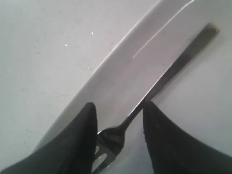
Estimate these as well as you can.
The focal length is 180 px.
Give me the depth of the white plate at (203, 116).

The camera's distance to the white plate at (203, 116) comes out to 14.4 cm.

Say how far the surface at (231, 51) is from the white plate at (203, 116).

In the real scene, the surface at (231, 51) and the white plate at (203, 116) are separated by 5.9 cm, point to point.

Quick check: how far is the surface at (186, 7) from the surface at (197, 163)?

The distance of the surface at (186, 7) from the surface at (197, 163) is about 14.2 cm.

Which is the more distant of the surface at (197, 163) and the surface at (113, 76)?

Of the surface at (197, 163) and the surface at (113, 76), the more remote from the camera is the surface at (113, 76).

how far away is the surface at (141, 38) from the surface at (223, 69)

The surface at (141, 38) lies at a distance from the surface at (223, 69) of about 7.4 cm.

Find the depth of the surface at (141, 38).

The surface at (141, 38) has a depth from the camera of 16.9 cm.

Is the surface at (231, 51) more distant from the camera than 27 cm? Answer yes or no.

No

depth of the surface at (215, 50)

The estimated depth of the surface at (215, 50) from the camera is 15.3 cm.

